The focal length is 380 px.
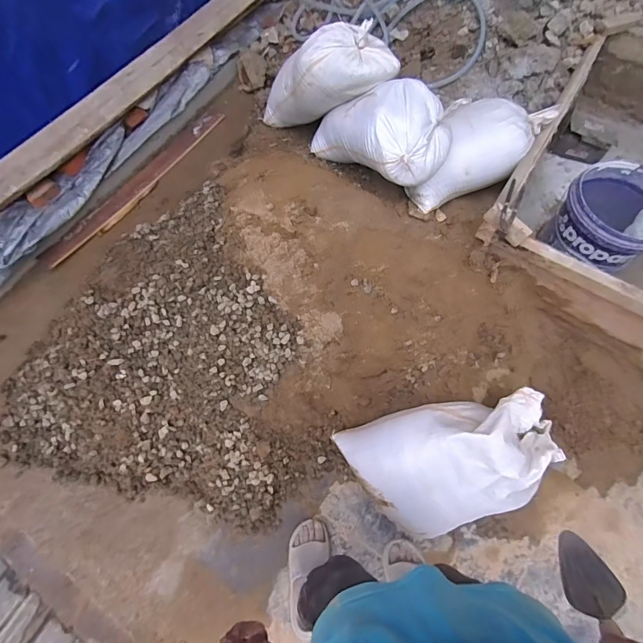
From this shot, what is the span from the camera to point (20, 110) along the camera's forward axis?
1450mm

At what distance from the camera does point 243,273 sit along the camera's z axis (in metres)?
1.22

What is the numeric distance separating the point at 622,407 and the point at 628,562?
1.423ft

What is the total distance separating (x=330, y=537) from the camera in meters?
1.15

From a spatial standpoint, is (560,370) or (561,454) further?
(560,370)

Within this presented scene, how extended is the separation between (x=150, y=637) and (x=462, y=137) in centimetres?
176.6

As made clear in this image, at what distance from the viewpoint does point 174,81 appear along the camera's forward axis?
1657 mm

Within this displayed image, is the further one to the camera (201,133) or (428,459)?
(201,133)

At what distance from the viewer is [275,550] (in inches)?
45.57

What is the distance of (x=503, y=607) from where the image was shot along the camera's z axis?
1.492 ft

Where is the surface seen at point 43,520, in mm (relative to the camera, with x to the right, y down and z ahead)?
(-853, 611, 1216)

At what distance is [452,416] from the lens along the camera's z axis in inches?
41.07

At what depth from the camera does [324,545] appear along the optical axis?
3.671 feet

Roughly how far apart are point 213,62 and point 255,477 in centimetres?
177.5

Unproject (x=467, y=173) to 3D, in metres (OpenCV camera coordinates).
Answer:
(0.506, -0.511, 1.305)

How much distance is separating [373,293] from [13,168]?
1384mm

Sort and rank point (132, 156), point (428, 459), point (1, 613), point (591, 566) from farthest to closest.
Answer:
1. point (132, 156)
2. point (1, 613)
3. point (428, 459)
4. point (591, 566)

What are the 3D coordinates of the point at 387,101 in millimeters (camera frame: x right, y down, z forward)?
(195, -649, 1123)

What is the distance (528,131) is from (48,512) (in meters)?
1.98

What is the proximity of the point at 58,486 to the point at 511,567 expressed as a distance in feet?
4.53

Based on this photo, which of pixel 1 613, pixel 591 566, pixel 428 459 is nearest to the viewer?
pixel 591 566

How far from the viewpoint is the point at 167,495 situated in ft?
3.97

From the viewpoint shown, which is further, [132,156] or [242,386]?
[132,156]
